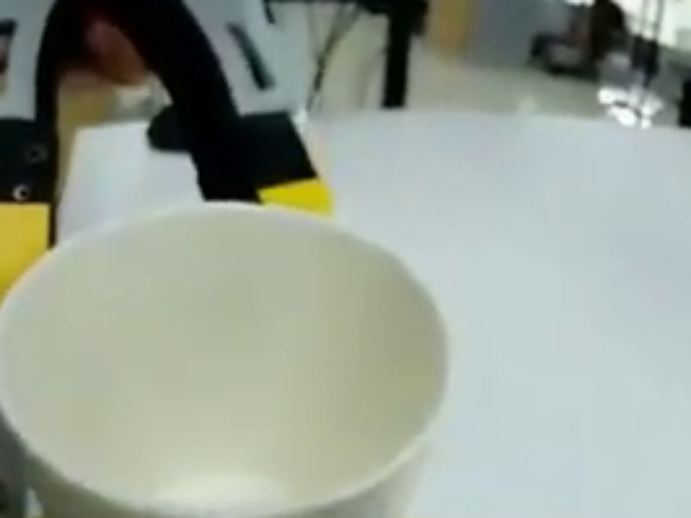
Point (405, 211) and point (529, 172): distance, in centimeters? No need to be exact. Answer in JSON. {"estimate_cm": 18}
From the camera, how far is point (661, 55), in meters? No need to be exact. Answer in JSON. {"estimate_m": 4.39}
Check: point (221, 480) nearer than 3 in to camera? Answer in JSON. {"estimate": false}
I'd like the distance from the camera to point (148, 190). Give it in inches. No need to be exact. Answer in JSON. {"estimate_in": 15}
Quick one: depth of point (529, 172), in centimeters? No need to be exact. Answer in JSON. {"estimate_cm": 51}
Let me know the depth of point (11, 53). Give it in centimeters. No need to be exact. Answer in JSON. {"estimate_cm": 12}
